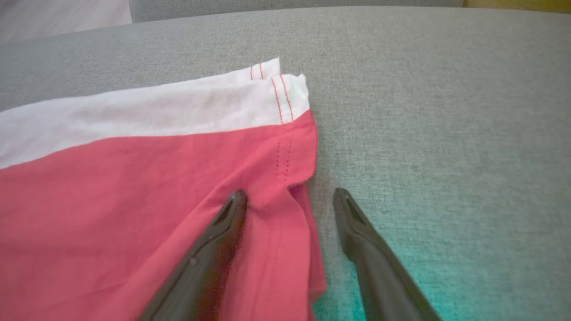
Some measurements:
- Point (237, 205) closer than point (282, 17)? Write 1 for yes and 0 for no.
= 1
- How much distance lies between point (184, 66) and point (86, 58), point to point in cm? Leave out the unit.
= 10.2
- Distance of point (384, 14) from the lens in cm? Leave out the unit.
= 16.0
